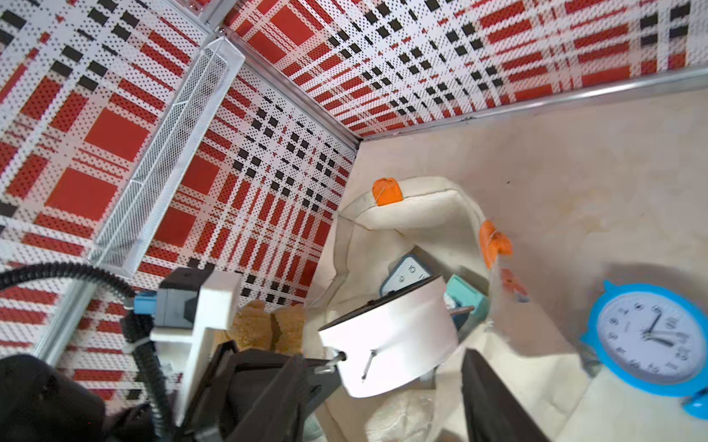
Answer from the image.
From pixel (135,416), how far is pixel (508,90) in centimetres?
69.0cm.
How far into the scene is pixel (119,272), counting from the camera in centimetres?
54.9cm.
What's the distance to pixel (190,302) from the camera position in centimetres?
20.4cm.
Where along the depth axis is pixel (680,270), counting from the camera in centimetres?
30.5cm.
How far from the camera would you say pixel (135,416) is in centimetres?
22.6cm.
